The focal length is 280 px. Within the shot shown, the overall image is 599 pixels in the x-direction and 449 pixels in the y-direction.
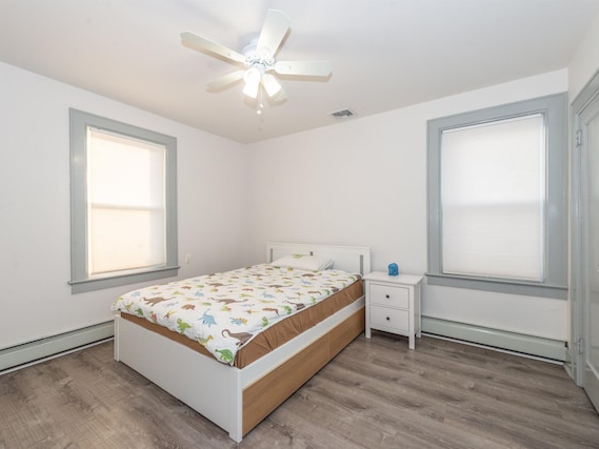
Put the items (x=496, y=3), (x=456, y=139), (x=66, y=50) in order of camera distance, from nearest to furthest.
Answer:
(x=496, y=3) < (x=66, y=50) < (x=456, y=139)

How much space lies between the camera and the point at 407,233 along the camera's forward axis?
3.22 metres

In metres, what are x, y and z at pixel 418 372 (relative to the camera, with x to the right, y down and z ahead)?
(0.99, 1.23, 2.36)

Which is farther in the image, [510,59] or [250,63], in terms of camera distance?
[510,59]

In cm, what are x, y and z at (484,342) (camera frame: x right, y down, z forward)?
(182, 116, 279)

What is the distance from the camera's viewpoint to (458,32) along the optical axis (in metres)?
1.96

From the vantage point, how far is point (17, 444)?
159 centimetres

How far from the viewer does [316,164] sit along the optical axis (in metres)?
3.91

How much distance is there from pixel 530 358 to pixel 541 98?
7.69ft

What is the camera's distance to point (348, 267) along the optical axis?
3.55 metres

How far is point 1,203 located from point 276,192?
9.58ft

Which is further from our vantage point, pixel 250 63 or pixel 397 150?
pixel 397 150

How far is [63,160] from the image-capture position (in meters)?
2.63

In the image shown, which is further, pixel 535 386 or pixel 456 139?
pixel 456 139

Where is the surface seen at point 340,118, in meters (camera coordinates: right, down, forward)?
(0.51, -1.31, 3.50)

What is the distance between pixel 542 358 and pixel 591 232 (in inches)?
51.4

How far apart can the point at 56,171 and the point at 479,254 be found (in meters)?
4.14

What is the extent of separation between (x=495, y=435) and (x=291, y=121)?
136 inches

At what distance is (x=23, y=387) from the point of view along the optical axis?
211 cm

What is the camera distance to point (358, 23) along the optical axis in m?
1.87

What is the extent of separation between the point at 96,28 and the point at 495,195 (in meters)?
3.54

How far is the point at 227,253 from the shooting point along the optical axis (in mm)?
4306

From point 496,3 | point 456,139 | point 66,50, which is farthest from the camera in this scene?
point 456,139
